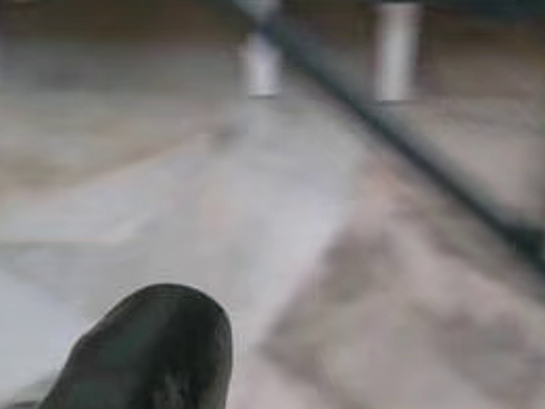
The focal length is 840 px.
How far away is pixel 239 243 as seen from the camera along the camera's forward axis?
103.7cm

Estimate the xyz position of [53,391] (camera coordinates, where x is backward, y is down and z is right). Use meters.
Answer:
(-0.078, 0.017, -0.020)

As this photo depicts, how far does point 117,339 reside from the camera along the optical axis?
0.282ft

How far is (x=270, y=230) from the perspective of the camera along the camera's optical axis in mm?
1051

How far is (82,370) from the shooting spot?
0.080m

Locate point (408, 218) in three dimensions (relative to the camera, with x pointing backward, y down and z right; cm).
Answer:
(-105.8, 1.7, 17.1)

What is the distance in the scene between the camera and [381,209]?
1.072 m

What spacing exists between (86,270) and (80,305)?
54 millimetres

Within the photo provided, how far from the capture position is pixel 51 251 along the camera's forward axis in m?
1.033

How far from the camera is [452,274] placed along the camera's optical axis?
0.988 m

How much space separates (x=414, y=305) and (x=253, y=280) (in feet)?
0.620

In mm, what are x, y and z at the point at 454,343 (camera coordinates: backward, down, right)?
(-917, 154, 201)

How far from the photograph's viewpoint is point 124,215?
1.075 meters

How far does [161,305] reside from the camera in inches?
3.74
